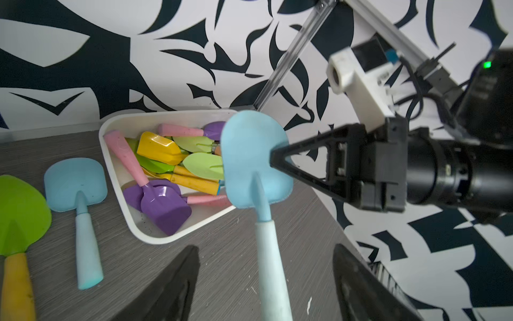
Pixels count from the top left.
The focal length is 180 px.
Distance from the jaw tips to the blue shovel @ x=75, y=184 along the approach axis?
18.6 centimeters
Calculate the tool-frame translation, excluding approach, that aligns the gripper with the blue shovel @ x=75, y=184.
31.4 centimeters left and 9.1 centimeters down
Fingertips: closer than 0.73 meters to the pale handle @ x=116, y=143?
Yes
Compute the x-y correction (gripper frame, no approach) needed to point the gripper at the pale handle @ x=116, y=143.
24.3 centimeters left and 3.2 centimeters down
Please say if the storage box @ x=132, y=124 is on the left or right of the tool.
Left
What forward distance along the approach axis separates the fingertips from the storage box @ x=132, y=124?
28.7 centimeters
